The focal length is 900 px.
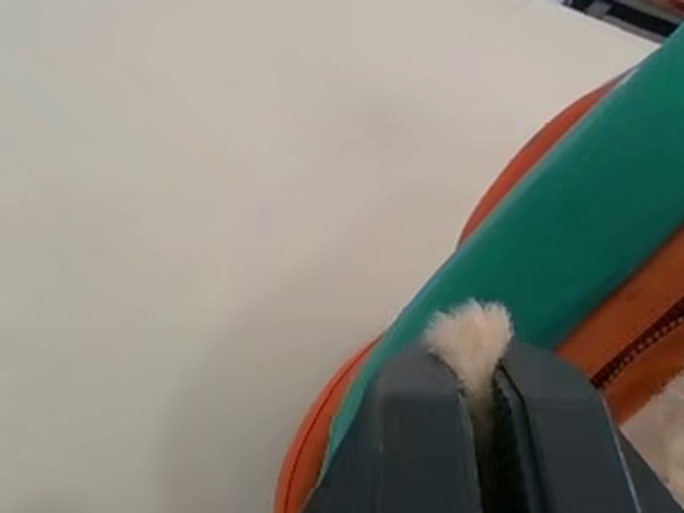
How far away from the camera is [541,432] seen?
0.07 metres

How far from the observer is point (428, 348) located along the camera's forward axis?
94mm

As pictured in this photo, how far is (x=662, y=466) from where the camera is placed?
3.82 inches

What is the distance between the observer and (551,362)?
90mm

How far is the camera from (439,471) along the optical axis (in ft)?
0.23

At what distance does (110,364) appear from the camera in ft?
1.08

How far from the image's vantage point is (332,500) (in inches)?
2.73

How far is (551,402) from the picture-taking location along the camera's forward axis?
0.08 meters

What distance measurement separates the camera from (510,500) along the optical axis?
0.236ft
